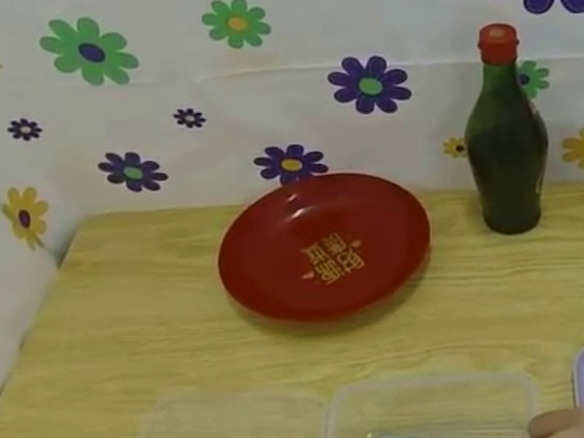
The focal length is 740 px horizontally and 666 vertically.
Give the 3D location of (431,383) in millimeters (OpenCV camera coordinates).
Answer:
(109, 148, 588)

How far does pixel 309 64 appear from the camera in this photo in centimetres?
66.0

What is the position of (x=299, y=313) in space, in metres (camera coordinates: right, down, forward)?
(0.007, 0.096, 0.698)

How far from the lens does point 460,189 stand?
0.746m

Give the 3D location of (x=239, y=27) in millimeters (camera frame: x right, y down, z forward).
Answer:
(-39, -172, 640)

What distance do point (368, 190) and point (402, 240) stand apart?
0.073m

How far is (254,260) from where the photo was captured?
74.3 cm

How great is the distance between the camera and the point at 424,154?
0.725 m

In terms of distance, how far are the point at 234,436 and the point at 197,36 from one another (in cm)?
36.3

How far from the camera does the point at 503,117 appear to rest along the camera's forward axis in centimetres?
59.6

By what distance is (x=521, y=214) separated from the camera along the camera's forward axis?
2.192 ft

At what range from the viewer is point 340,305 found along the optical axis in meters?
0.689

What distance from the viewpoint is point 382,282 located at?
688 mm

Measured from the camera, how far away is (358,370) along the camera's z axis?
62.9 centimetres
